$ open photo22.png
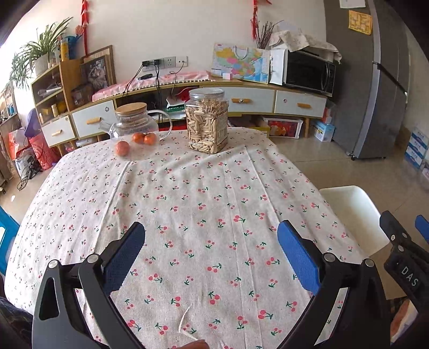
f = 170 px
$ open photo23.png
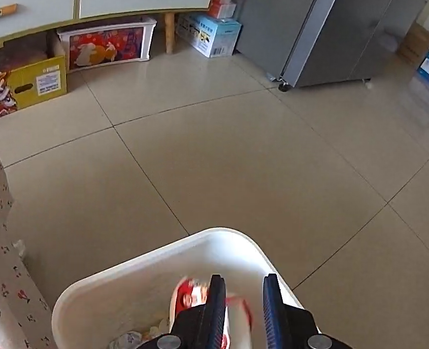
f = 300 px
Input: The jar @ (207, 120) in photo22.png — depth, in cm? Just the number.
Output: 36.7
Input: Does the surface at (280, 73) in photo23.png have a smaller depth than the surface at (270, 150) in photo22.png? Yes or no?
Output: no
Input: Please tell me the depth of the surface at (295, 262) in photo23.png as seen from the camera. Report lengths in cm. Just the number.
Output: 62.5
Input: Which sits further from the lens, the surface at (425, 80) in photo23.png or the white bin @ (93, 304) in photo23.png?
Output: surface at (425, 80) in photo23.png
